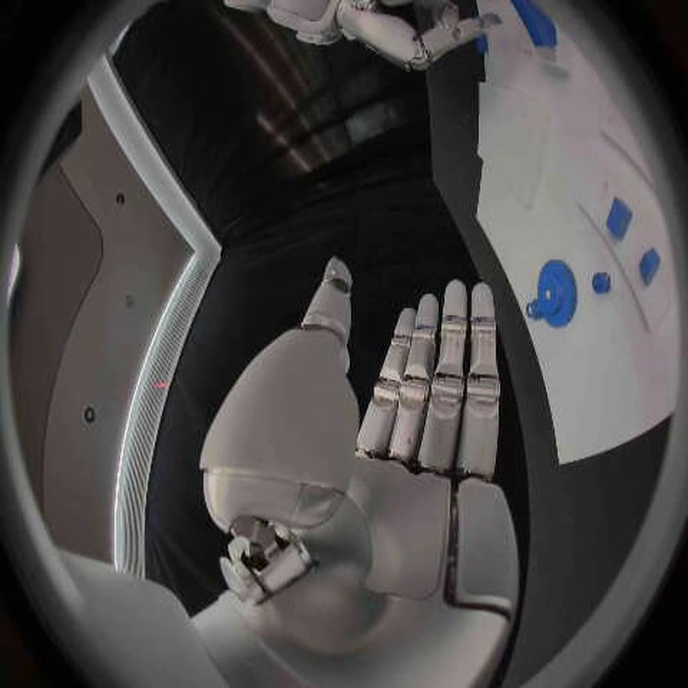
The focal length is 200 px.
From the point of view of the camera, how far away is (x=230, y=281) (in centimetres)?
117.0

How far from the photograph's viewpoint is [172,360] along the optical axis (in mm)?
1033

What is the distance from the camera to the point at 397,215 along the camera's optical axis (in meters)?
0.927

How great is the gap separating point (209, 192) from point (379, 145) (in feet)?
4.094

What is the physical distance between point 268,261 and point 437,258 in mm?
940

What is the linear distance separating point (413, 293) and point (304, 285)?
0.504 m

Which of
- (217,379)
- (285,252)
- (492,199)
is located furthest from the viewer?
(285,252)

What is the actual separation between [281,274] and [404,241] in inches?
25.68

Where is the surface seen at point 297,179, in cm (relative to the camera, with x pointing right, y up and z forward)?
(-33.8, 88.5, 111.2)

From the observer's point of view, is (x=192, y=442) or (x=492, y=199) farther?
(x=192, y=442)

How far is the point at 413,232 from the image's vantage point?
846 millimetres

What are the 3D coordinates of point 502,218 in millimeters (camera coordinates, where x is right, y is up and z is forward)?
(242, 157, 224)

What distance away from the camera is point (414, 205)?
926mm

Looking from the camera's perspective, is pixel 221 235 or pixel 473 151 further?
pixel 221 235

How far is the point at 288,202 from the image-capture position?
4.035ft

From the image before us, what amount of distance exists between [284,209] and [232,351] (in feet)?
2.922

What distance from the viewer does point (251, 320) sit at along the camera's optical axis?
934mm

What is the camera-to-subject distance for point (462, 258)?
71.2 cm

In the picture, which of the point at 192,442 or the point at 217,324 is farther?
the point at 217,324

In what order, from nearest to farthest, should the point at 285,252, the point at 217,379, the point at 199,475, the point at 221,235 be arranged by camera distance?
1. the point at 199,475
2. the point at 217,379
3. the point at 285,252
4. the point at 221,235

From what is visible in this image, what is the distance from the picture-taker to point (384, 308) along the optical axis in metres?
0.730

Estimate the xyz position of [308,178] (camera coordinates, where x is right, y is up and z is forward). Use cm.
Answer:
(-25.8, 88.3, 110.7)

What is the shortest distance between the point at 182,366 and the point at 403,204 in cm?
157.3
